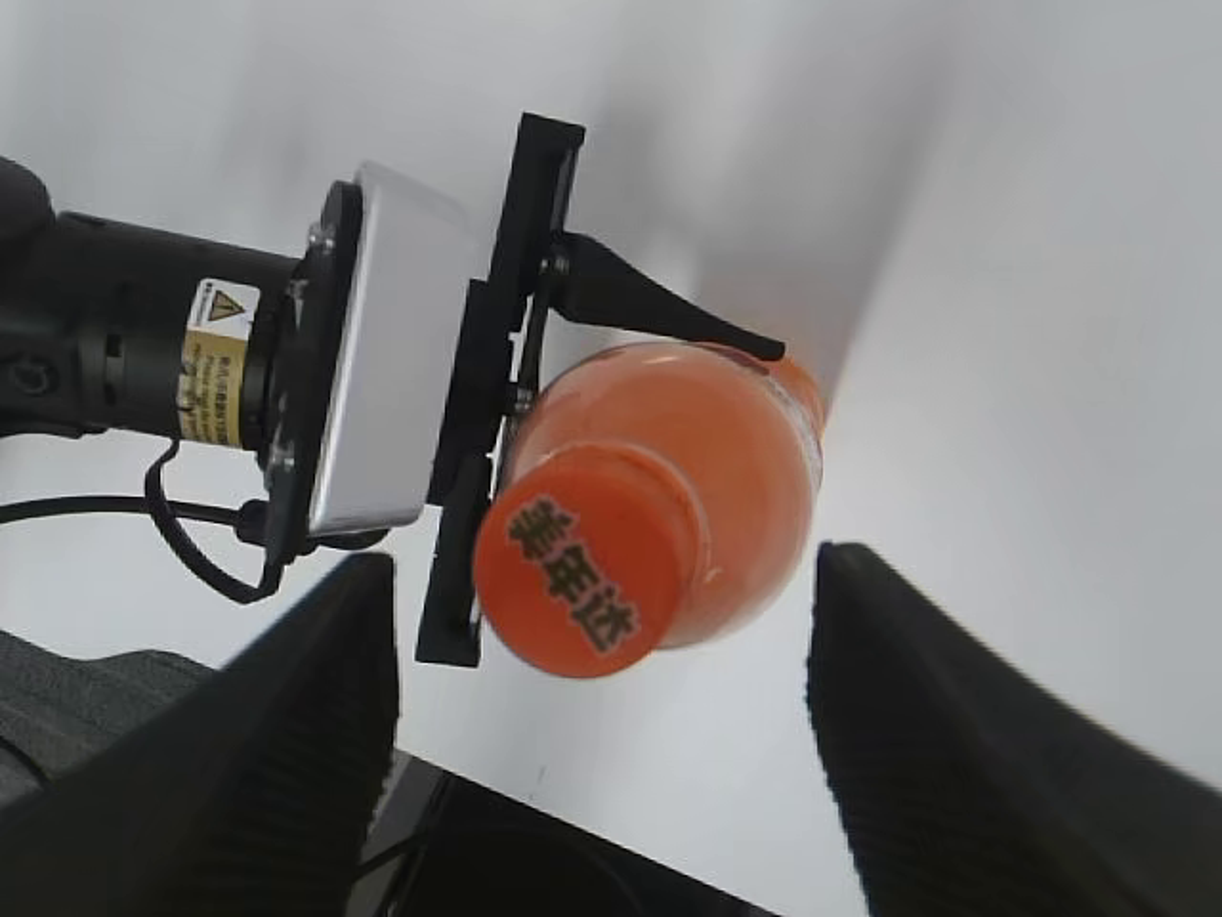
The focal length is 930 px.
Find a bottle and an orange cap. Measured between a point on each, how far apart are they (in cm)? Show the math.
Bottle: at (646, 526), depth ≈ 12.3 cm
Orange cap: at (587, 545), depth ≈ 12.3 cm
Offset in the image plane ≈ 0.8 cm
Depth offset = 12.3 − 12.3 = 0.0 cm
Straight-line distance = √(offset in the image plane² + depth offset²) = √(0.8² + 0.0²) = 0.8 cm
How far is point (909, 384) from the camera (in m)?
0.337
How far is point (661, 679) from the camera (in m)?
0.374
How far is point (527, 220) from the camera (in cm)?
26.0
